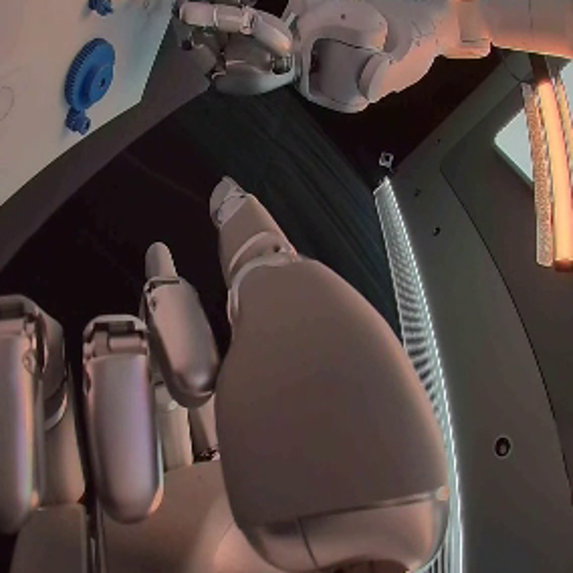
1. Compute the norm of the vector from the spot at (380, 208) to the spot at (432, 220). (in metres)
0.68 metres
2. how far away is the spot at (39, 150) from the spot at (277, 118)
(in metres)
1.73 metres
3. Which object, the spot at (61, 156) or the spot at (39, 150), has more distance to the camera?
the spot at (61, 156)
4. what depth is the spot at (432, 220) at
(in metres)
2.31 metres
